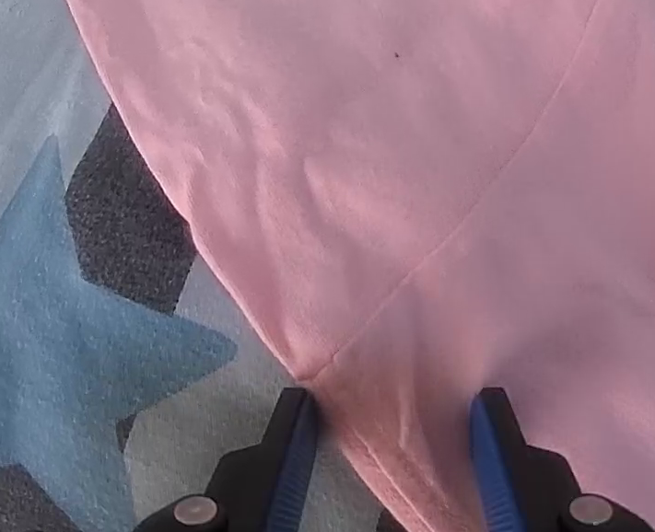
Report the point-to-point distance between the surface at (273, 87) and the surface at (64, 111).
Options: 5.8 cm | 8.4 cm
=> 5.8 cm
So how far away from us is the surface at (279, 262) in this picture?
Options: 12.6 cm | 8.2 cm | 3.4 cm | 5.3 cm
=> 12.6 cm
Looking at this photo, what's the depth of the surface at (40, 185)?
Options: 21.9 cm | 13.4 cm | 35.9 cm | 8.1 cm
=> 13.4 cm
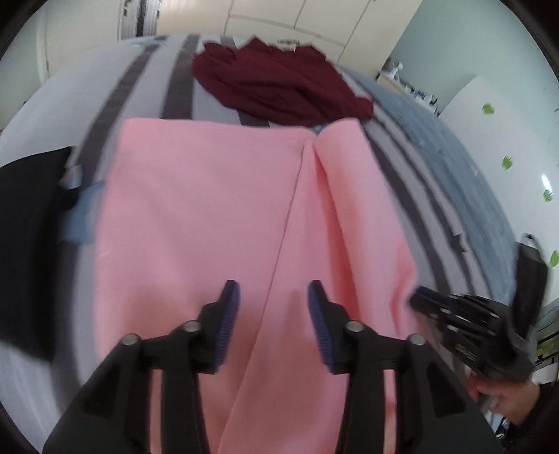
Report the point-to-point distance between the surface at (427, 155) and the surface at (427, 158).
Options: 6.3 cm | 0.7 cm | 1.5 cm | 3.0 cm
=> 3.0 cm
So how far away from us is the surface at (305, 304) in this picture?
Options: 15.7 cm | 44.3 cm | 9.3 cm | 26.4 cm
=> 15.7 cm
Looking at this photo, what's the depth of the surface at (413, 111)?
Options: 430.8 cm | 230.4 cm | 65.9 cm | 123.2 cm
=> 65.9 cm
